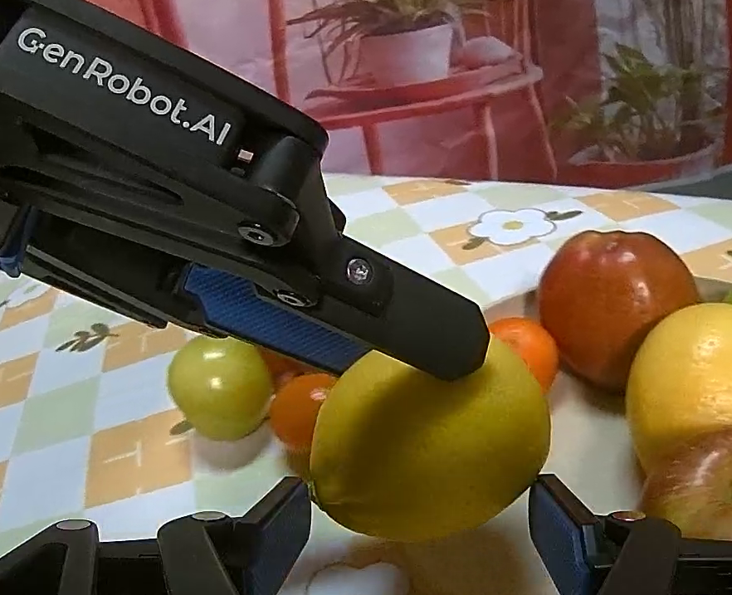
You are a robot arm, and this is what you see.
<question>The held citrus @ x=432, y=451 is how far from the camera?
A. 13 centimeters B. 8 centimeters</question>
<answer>A.</answer>
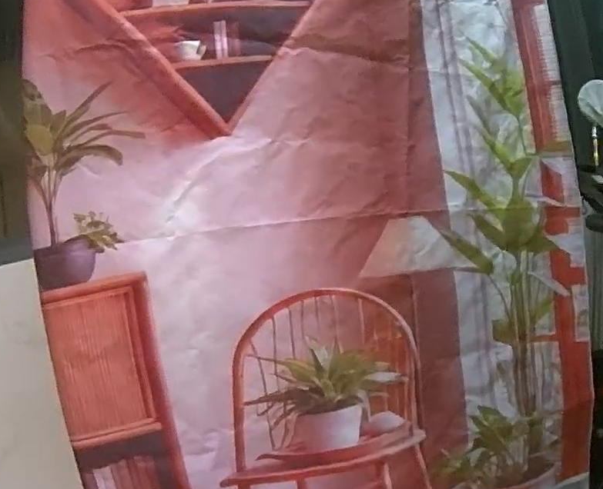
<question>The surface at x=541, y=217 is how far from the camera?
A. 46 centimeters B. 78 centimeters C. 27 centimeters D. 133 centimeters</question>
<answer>D.</answer>
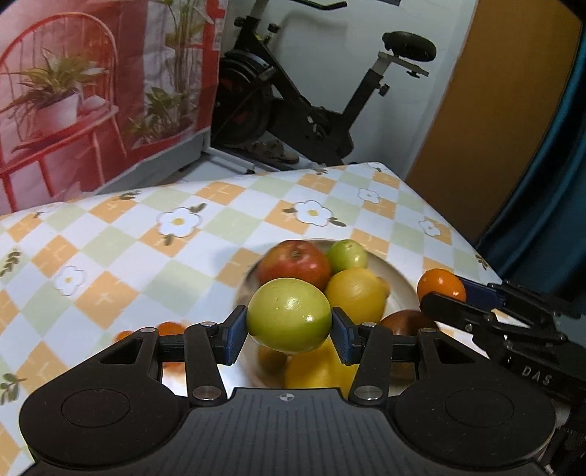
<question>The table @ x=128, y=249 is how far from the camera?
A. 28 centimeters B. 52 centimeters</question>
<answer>A.</answer>
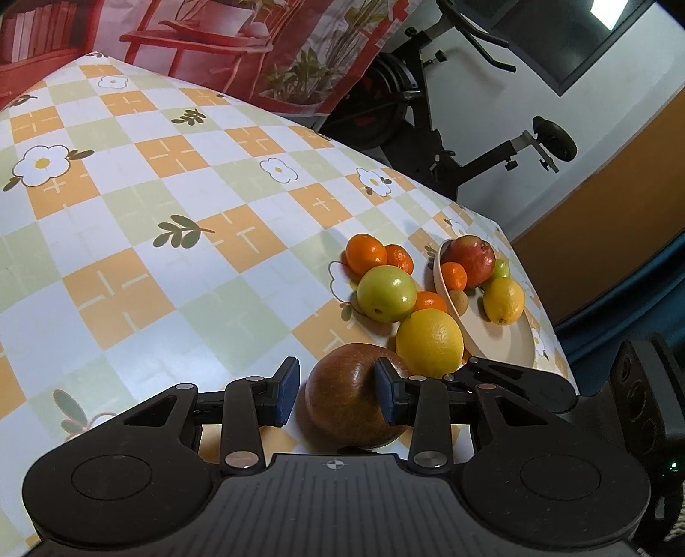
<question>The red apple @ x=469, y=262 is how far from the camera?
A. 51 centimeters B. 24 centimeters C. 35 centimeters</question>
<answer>C.</answer>
